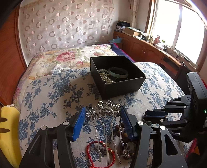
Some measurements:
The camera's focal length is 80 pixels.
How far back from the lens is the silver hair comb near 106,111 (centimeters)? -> Close to 12.2 cm.
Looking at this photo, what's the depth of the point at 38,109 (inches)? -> Estimated at 6.1 in.
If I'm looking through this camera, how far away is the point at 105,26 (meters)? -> The depth is 1.578 m.
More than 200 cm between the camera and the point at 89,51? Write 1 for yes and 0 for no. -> 0
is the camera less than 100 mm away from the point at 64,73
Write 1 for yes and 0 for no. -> 0
